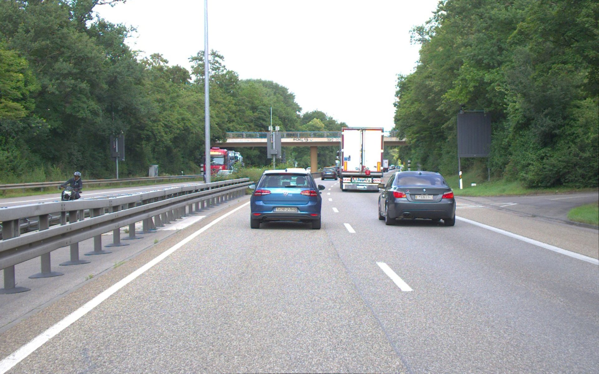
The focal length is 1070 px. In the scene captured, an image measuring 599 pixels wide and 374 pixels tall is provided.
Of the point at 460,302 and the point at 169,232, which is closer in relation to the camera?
the point at 460,302

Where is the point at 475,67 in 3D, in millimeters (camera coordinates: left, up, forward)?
(-10252, 6632, 61611)

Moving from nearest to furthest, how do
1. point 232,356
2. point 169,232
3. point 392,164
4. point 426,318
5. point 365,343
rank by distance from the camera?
1. point 232,356
2. point 365,343
3. point 426,318
4. point 169,232
5. point 392,164

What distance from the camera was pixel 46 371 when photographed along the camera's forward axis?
7.96 meters

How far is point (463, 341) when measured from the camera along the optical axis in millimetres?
9447

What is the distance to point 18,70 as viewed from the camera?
74.2 meters

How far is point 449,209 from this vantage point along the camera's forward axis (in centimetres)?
2658

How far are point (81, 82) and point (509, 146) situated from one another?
110 feet

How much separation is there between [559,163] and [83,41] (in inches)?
1643

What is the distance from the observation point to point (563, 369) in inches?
327

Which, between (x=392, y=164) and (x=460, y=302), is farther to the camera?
(x=392, y=164)

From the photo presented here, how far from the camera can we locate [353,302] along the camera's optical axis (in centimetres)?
1212

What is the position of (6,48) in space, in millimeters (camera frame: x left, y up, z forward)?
(17210, 7947, 63265)

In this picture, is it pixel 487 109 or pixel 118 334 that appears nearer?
pixel 118 334

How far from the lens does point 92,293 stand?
41.8 feet

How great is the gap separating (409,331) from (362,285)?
3.88 meters

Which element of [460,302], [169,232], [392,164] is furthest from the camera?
[392,164]

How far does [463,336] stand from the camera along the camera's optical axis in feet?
32.1

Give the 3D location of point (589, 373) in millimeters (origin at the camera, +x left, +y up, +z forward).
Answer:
(-2187, -1423, 8021)

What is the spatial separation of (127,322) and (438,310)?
3.39 metres

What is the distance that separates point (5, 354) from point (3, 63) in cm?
5675

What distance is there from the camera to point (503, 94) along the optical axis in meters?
60.6

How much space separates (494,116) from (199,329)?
59601 millimetres
